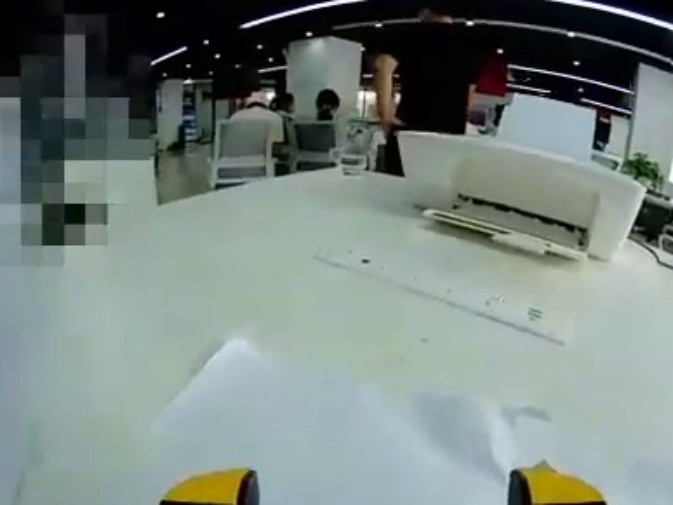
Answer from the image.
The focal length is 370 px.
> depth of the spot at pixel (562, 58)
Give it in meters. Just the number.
4.469
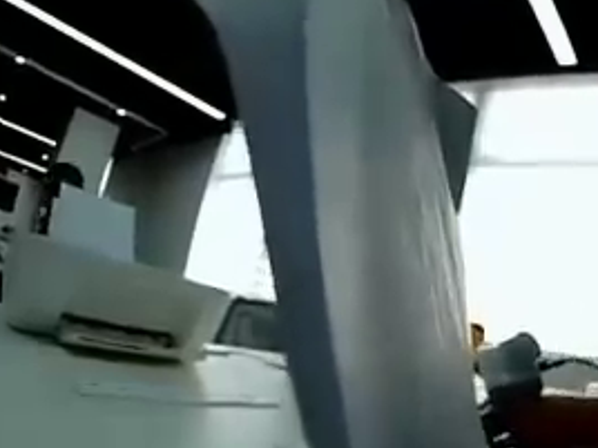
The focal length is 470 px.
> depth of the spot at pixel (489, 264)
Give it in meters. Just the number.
2.566
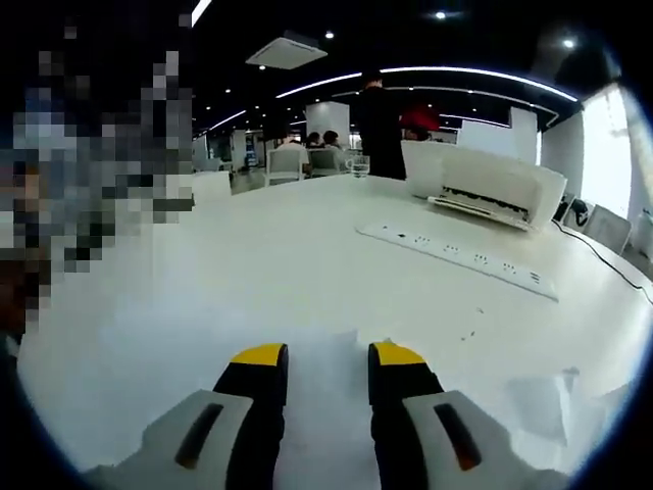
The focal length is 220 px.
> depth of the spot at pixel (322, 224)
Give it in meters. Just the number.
0.331
